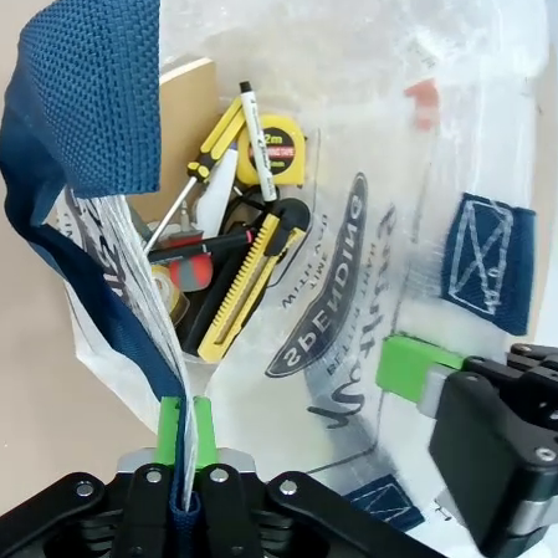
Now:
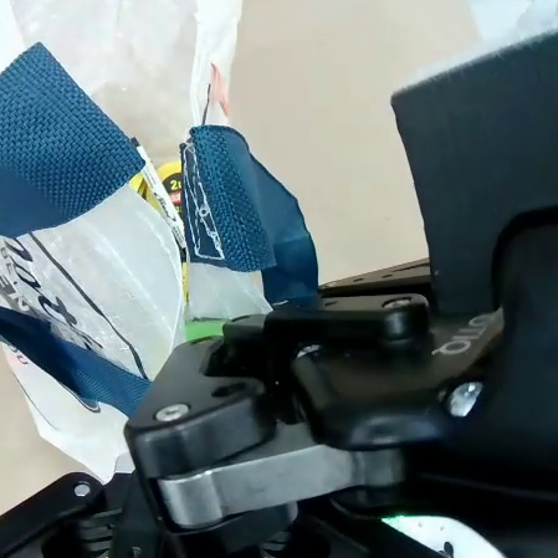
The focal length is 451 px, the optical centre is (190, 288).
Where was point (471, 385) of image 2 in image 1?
on the gripper
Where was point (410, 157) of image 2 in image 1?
moved
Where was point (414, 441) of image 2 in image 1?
on the gripper
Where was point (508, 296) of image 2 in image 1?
on the gripper
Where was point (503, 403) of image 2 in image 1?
on the gripper
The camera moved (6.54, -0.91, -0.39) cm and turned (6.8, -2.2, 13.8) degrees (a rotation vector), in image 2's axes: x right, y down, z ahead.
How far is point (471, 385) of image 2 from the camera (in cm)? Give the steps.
Match in image 1: it moves with the camera, so can't triangulate
Depth by eye ≈ 5.7 cm
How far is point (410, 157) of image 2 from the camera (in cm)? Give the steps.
Match in image 1: it moved, so can't triangulate
Depth by eye ≈ 5.9 cm
